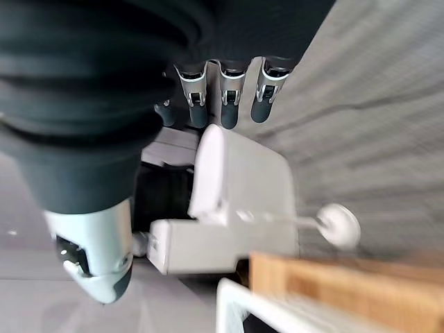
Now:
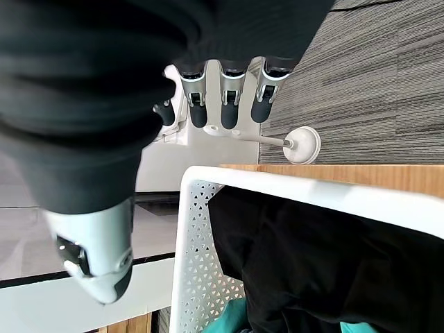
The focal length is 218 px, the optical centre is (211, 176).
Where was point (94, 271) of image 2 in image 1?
on the gripper
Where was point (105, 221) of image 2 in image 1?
on the gripper
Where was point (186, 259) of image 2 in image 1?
out of view
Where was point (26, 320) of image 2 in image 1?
out of view
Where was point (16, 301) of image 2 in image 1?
out of view
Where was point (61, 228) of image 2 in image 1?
on the gripper
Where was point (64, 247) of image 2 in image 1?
on the gripper
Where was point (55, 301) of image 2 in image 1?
out of view
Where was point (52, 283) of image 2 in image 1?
out of view
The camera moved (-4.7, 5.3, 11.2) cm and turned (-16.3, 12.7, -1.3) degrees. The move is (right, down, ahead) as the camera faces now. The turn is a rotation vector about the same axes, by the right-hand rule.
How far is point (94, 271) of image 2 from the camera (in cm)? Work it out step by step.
In image 1: it moves with the camera, so can't triangulate
Depth ≈ 8.4 cm
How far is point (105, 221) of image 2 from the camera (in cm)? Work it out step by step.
In image 1: it moves with the camera, so can't triangulate
Depth ≈ 7.7 cm
